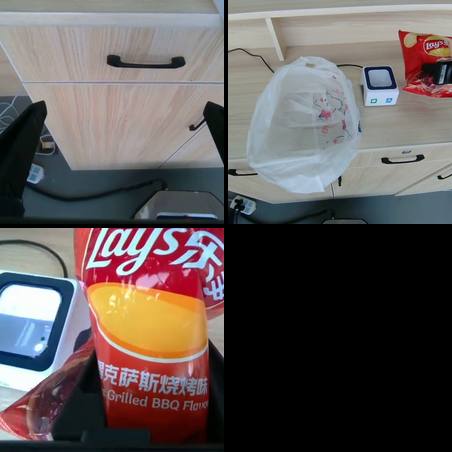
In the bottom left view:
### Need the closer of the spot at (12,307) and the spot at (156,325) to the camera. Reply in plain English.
That would be the spot at (156,325).

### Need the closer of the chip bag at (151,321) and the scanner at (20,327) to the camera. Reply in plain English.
That would be the chip bag.

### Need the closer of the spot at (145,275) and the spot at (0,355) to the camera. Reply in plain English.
That would be the spot at (145,275).

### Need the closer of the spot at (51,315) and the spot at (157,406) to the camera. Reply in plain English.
That would be the spot at (157,406).

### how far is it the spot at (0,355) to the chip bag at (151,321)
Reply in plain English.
I'd say 173mm.

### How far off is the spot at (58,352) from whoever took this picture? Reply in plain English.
Close to 188mm.

